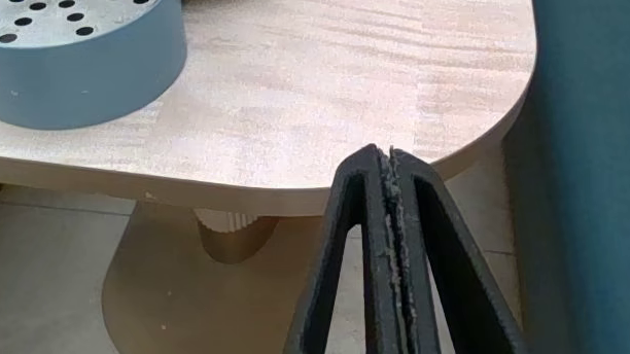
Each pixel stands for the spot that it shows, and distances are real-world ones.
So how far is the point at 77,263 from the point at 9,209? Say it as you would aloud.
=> twenty centimetres
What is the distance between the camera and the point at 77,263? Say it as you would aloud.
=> one hundred fifteen centimetres
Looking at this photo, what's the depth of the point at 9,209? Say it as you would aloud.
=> one hundred twenty-three centimetres
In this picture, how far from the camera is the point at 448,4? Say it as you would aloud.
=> forty-two centimetres
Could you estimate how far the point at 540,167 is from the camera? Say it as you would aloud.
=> eighty-four centimetres
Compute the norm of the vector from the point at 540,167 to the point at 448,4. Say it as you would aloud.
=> forty-seven centimetres
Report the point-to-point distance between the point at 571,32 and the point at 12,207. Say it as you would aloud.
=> one hundred centimetres
